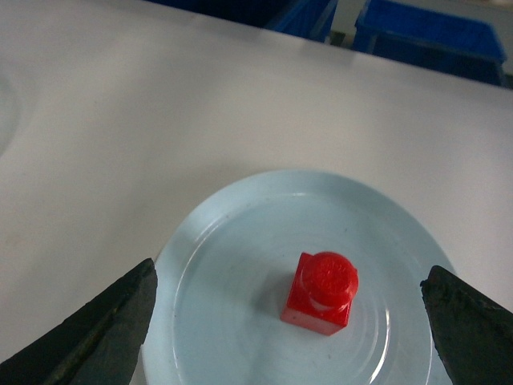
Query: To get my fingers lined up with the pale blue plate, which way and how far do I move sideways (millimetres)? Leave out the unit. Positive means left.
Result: 30
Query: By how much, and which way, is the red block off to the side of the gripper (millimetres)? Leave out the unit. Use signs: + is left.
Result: -19
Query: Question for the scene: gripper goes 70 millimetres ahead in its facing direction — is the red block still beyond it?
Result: no
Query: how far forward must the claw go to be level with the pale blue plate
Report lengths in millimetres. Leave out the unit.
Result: 83
